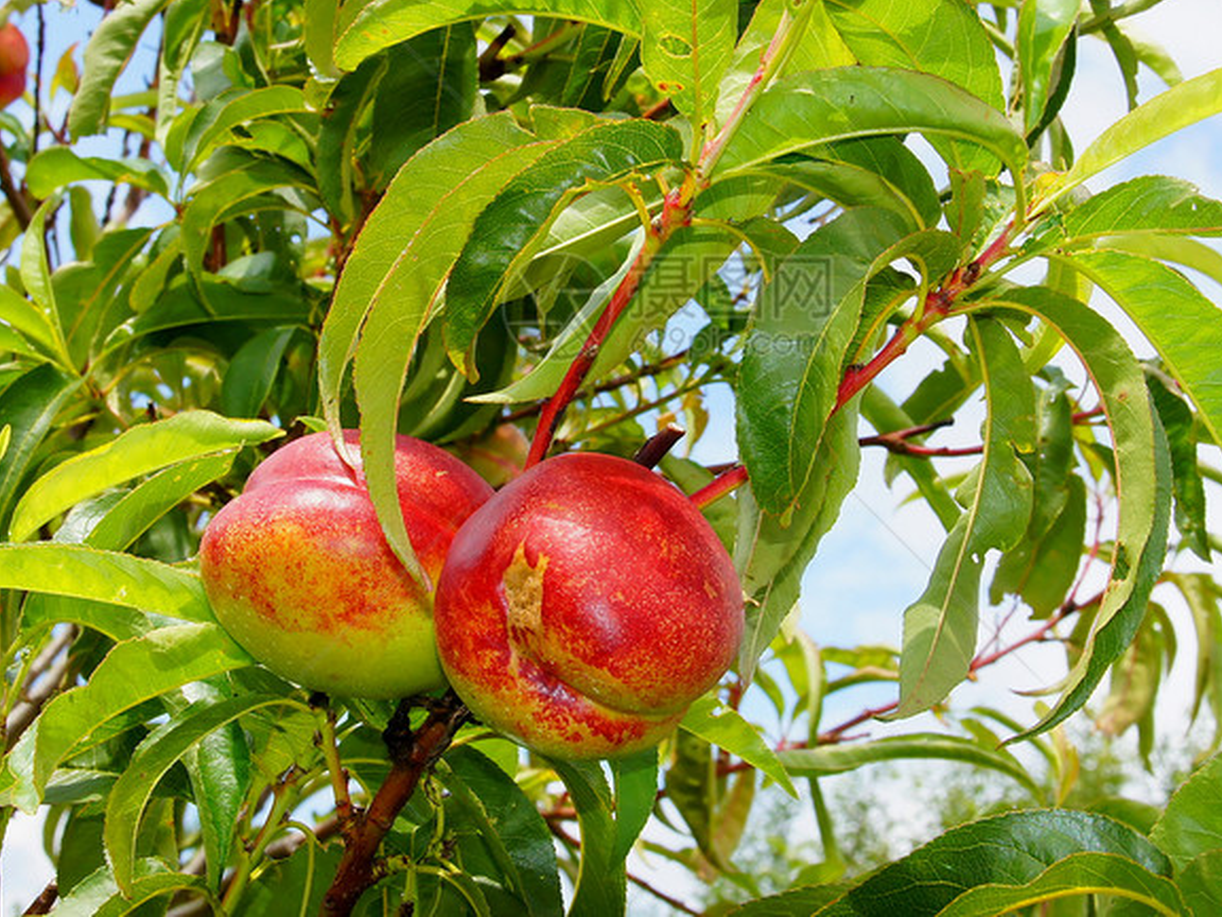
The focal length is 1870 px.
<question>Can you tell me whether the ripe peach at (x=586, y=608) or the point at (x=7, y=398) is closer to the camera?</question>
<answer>The ripe peach at (x=586, y=608).</answer>
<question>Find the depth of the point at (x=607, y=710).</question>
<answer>Around 41.0 cm.</answer>
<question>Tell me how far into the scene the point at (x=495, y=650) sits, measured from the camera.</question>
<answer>Around 40.2 cm.</answer>
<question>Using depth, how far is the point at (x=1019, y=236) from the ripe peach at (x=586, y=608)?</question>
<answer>Around 12.9 cm.</answer>
